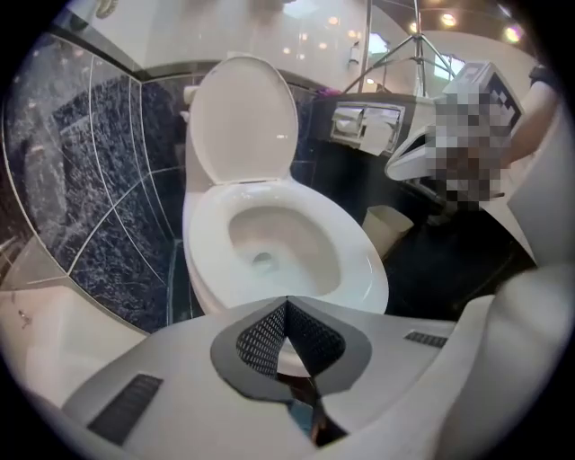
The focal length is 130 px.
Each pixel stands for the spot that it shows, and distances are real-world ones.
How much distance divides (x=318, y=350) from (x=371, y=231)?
0.65 metres

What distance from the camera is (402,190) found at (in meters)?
0.59

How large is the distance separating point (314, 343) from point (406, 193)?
2.773 ft

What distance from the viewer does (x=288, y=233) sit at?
0.45 meters

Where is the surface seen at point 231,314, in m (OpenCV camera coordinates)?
(-0.035, 0.057, 0.077)

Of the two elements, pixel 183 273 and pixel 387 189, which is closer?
pixel 183 273

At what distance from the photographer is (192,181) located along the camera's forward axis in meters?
0.41

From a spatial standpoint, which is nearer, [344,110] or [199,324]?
[199,324]

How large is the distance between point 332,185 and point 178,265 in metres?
1.13

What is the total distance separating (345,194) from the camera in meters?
0.92

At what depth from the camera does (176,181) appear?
21.22 inches

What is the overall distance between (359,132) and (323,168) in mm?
445

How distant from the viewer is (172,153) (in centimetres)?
45.9

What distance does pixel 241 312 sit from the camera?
0.266 ft

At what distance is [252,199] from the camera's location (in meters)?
0.39

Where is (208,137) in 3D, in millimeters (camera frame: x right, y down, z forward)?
(-222, -268, 326)

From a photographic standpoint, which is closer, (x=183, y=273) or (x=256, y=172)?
(x=256, y=172)
